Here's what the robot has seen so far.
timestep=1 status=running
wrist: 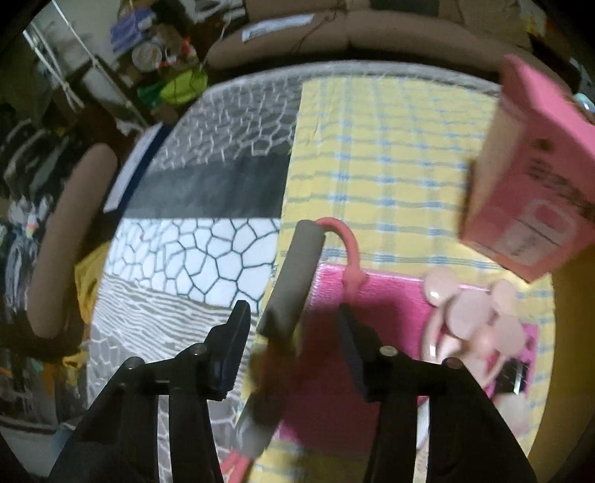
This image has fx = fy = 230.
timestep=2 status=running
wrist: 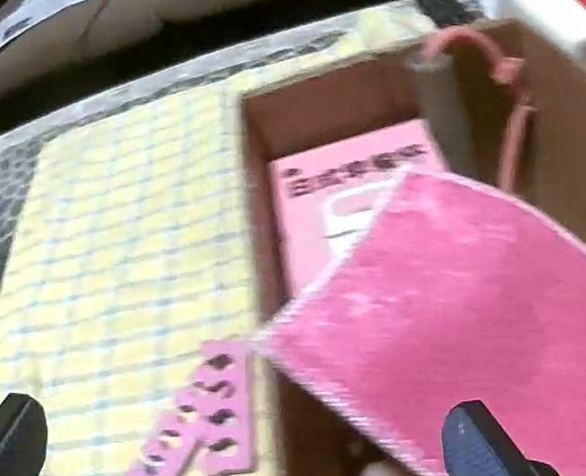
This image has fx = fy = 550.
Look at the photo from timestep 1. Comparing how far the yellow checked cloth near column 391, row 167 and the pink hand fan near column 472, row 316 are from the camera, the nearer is the pink hand fan.
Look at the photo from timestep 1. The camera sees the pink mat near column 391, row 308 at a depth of 0.16 m.
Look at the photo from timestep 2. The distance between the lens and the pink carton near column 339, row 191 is 0.31 m.
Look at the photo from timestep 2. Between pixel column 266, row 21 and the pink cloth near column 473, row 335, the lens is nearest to the pink cloth near column 473, row 335.
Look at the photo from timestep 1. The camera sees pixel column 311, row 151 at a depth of 0.25 m.
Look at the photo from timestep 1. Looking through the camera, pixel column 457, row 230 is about 0.17 m away.
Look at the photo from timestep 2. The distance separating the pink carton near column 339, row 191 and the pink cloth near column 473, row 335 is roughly 0.12 m.
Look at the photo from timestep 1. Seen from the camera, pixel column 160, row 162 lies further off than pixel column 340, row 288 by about 0.16 m.
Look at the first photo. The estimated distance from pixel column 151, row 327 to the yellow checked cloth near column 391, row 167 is 0.32 m.
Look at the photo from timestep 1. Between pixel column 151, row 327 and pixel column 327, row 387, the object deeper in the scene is pixel column 151, row 327.
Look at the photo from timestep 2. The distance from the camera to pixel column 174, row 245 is 0.47 m.
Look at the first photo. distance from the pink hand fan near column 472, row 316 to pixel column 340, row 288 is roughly 0.11 m
